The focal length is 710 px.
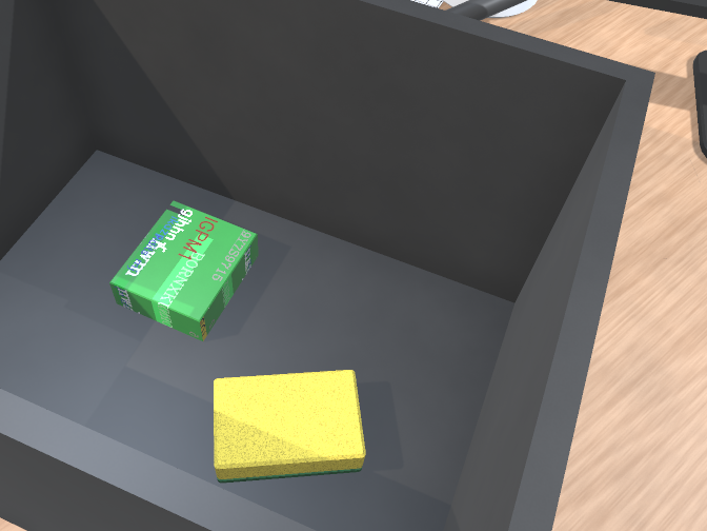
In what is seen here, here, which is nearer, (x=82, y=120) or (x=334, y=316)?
(x=334, y=316)

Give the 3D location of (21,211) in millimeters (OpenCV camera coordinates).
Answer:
(-255, -42, 539)

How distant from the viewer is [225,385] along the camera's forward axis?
0.46 metres

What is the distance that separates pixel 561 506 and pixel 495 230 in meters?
0.19

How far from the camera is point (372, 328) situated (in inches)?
20.81

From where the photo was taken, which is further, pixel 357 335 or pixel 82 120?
pixel 82 120

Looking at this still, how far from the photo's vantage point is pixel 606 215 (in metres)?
0.32

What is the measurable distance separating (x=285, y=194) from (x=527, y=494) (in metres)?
0.36

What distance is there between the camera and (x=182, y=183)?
594mm

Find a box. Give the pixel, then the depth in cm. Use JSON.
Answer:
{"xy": [185, 270], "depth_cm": 50.9}

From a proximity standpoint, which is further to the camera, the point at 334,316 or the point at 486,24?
the point at 334,316

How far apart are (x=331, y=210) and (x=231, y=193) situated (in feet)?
0.30

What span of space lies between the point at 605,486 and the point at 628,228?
0.23m

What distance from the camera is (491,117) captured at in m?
0.43

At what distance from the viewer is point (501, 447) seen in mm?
327

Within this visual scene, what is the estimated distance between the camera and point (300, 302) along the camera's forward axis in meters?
0.54

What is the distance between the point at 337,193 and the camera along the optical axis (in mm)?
532

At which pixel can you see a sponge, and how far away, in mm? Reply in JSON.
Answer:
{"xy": [286, 426], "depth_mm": 448}

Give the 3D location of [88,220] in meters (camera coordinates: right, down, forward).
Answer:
(-0.212, -0.036, 0.564)
